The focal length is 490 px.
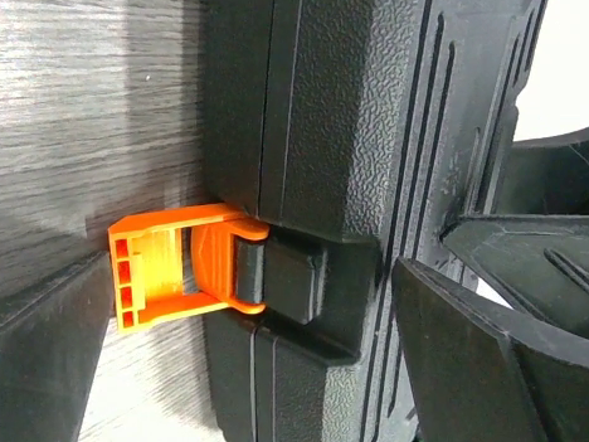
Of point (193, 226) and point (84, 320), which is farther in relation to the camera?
point (193, 226)

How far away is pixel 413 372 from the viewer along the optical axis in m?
0.132

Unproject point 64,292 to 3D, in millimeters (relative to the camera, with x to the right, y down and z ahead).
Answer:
(-52, 16, 108)

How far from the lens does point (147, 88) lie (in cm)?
14.1

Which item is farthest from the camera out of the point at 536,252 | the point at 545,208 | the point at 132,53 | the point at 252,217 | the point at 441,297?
the point at 545,208

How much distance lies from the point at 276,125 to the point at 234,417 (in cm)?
12.3

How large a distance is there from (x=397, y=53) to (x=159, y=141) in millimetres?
76

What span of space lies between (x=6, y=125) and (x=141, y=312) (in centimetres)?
6.9

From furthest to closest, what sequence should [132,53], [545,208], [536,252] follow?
[545,208] > [536,252] > [132,53]

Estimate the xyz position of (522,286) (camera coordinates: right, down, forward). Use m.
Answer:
(0.083, 0.024, 0.187)

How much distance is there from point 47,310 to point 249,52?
8.4 cm

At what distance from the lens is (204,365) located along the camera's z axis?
8.17 inches

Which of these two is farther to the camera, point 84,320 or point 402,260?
point 402,260

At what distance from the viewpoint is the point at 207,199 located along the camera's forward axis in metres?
0.176

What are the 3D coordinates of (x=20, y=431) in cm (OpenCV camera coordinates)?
(-5.1, 3.9, 8.9)

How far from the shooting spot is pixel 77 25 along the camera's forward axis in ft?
0.388

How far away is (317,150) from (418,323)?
2.01 inches

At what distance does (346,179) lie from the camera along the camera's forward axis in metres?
0.130

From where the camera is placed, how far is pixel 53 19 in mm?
113

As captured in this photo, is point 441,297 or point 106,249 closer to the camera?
point 441,297

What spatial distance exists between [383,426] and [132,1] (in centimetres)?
17.3

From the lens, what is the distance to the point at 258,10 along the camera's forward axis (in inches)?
5.12

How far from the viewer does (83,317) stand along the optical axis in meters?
0.120
